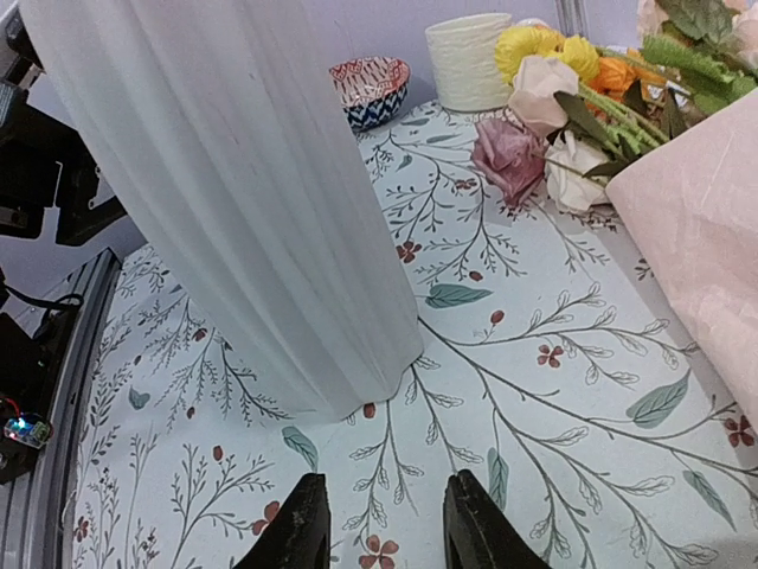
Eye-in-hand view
How much reach is still needed along the approach axis to get level with the white ridged vase near (469, 82)? Answer: Roughly 12.9 in.
Say the move that gets the fingers lined up with the pink wrapping paper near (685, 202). Answer: Right by 4.6 in / up by 2.5 in.
How far should the end effector advance along its axis to be level with the pink wrapping paper? Answer: Roughly 2.4 in.
how much do we translate the arm in the plane at right angles to the fingers to target the white ridged vase near (469, 82) Answer: Right by 3.3 in / up by 4.4 in.
